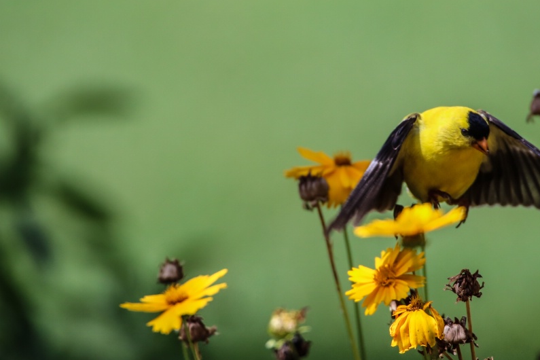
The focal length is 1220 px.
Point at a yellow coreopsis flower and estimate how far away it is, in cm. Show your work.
Pixel: (413, 222)
Edge pixels: (354, 233), (464, 212)
Apparent span = sqrt((464 - 354)^2 + (233 - 212)^2) = 112 px
Actual span: about 5.5 cm
Distance = focal length * actual span / apparent span = 1220 * 5.5 / 112 = 59.9 cm
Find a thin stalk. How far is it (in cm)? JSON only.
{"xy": [343, 308], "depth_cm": 70.5}
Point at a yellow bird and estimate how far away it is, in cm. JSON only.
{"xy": [466, 168], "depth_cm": 79.4}
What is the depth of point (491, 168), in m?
0.85
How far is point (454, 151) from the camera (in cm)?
77.6
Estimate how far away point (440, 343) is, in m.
0.61
